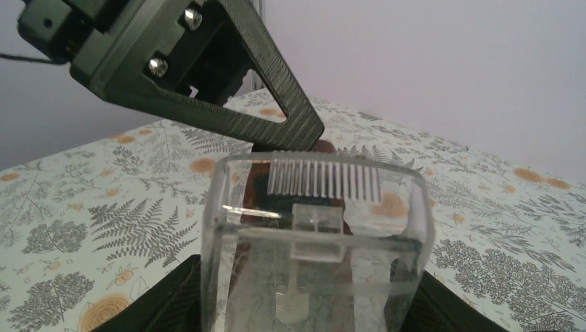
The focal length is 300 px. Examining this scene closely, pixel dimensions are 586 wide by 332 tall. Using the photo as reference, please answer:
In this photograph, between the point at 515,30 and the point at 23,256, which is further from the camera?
the point at 515,30

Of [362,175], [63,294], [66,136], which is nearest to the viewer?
[362,175]

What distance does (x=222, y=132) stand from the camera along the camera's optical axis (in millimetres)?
114

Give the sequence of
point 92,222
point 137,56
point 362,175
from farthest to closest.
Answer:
1. point 92,222
2. point 137,56
3. point 362,175

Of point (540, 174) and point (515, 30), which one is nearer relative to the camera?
point (515, 30)

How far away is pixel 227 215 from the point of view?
0.065 meters

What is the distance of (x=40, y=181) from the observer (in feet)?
1.386

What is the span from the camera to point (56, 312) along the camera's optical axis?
0.870 feet

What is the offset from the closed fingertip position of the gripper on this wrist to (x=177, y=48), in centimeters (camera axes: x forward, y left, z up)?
(1.6, 4.6, 7.9)

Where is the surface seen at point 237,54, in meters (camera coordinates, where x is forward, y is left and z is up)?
(0.165, 0.032, 0.063)

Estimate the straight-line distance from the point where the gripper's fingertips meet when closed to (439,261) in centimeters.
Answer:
29.1

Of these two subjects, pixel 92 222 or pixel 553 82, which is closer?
pixel 92 222

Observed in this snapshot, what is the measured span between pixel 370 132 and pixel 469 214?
254mm

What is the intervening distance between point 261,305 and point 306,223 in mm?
25

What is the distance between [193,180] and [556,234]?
19.17 inches

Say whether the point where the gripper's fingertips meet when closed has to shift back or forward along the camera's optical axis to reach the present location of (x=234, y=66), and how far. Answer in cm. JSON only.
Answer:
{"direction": "forward", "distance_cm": 7.2}

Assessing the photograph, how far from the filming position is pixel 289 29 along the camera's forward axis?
718 mm

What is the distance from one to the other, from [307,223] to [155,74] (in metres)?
0.085

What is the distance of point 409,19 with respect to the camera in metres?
0.533

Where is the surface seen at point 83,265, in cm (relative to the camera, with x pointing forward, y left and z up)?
(30.8, 22.2, -10.1)

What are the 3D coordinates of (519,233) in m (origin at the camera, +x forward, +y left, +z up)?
(0.368, -0.282, -0.081)

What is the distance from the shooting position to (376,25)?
1.897ft

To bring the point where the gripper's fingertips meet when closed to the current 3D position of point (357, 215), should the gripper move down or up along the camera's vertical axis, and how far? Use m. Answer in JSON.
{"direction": "up", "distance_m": 0.024}

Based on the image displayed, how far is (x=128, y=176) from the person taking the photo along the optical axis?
0.443 meters

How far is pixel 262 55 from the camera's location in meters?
0.111

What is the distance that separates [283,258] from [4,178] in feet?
1.806
